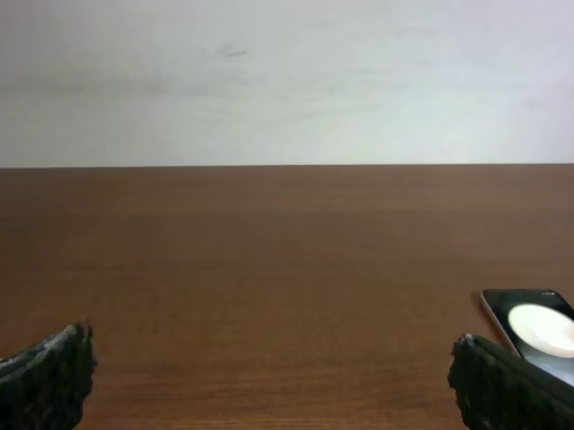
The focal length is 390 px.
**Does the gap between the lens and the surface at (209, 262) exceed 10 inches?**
yes

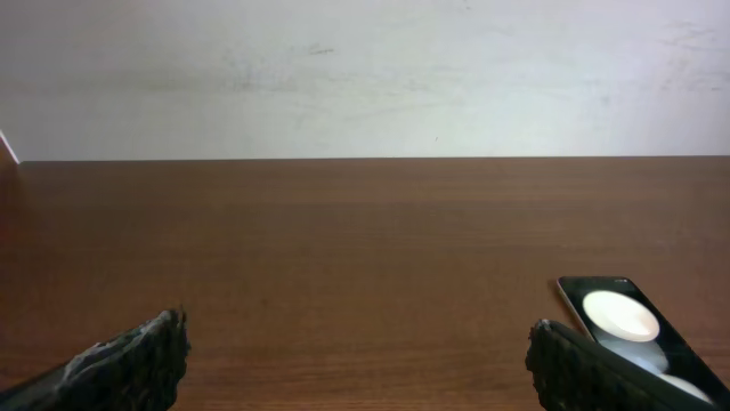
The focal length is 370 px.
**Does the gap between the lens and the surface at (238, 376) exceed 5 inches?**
yes

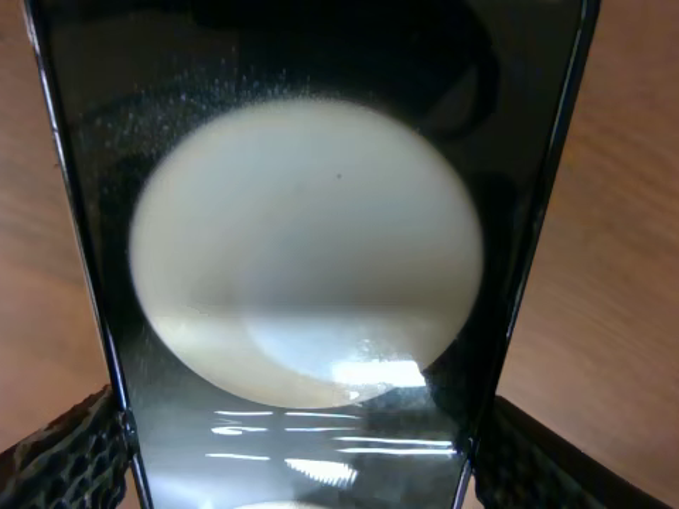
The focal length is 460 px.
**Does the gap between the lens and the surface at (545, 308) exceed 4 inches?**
yes

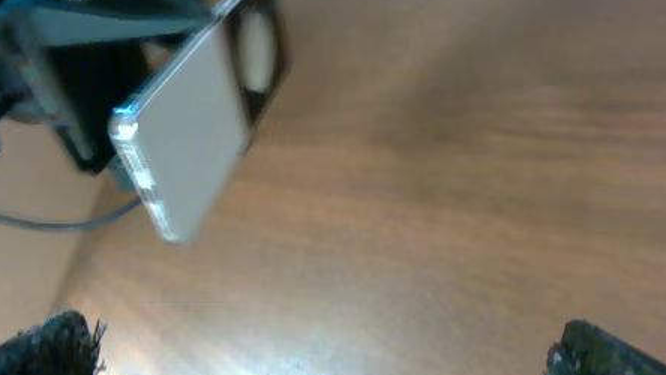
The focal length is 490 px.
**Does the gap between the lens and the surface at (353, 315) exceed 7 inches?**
yes

